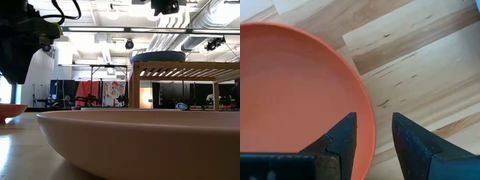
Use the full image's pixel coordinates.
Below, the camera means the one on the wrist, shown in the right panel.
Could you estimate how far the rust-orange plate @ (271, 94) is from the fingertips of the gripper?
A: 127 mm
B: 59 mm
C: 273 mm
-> A
